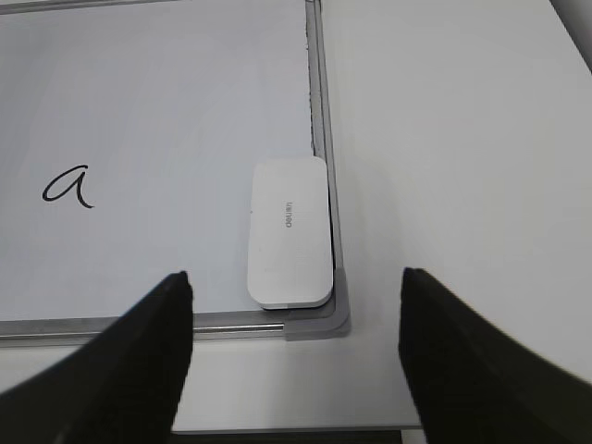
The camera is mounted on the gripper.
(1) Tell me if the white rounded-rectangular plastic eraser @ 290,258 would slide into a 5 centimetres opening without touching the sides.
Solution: no
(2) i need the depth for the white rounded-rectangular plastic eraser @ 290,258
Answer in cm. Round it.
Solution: 34 centimetres
